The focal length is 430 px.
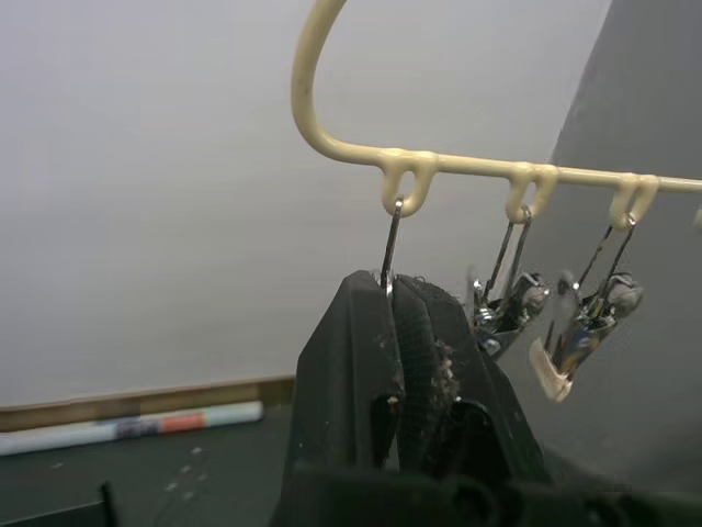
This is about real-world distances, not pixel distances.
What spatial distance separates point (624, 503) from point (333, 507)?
0.036 metres

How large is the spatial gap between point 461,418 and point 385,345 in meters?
0.016

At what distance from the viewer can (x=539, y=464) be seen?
0.062 metres

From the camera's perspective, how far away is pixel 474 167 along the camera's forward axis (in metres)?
0.101

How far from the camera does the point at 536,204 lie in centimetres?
12.7

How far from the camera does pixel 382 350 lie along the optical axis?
0.069 m

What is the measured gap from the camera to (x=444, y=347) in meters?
0.071

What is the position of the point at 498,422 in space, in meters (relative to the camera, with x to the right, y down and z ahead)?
(0.022, 0.023, 0.062)

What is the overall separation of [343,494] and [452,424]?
0.90 inches

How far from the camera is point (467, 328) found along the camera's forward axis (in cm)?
7.6

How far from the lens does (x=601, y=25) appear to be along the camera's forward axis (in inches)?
32.65

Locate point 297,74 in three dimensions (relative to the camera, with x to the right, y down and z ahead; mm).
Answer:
(-11, -41, 95)

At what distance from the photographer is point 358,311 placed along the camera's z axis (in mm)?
77

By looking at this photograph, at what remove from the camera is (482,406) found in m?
0.063

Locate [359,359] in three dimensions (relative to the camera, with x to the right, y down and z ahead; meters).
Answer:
(0.002, 0.015, 0.068)
